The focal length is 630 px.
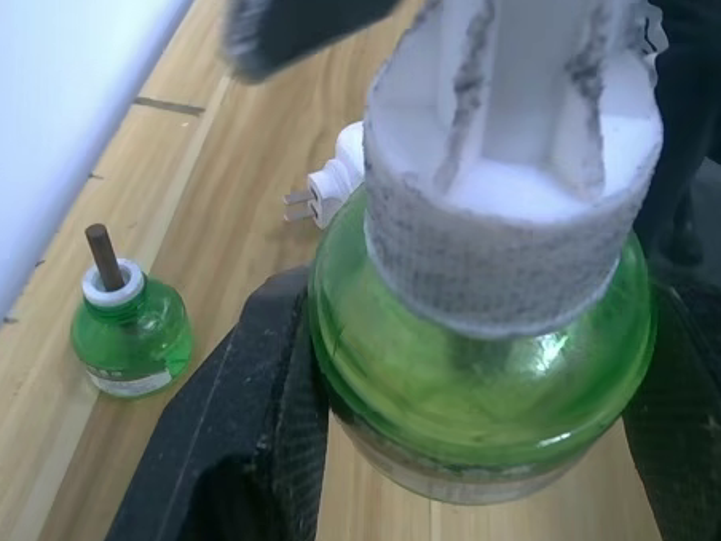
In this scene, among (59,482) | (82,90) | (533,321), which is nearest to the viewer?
(533,321)

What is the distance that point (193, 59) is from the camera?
1.500ft

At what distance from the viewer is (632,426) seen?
80 millimetres

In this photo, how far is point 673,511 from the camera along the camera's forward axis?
0.231 feet

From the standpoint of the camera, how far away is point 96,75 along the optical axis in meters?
0.378

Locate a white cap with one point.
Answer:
(538, 42)

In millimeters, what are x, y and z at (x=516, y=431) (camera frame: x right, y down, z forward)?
(16, 17, 65)

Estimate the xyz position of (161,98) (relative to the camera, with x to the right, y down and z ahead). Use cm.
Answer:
(-13.3, -11.6, 42.7)

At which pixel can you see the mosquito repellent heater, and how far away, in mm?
[335,189], 321 mm

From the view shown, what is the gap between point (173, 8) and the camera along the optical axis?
48.3 cm

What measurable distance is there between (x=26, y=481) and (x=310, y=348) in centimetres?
23.4

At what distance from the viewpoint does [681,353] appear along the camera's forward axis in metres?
0.068

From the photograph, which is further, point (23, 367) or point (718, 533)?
point (23, 367)

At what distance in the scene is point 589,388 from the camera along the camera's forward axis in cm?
6.6

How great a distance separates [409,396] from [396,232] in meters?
0.019

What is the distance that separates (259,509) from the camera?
63 millimetres

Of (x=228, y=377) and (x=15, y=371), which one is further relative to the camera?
(x=15, y=371)

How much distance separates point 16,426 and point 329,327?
25.3 cm
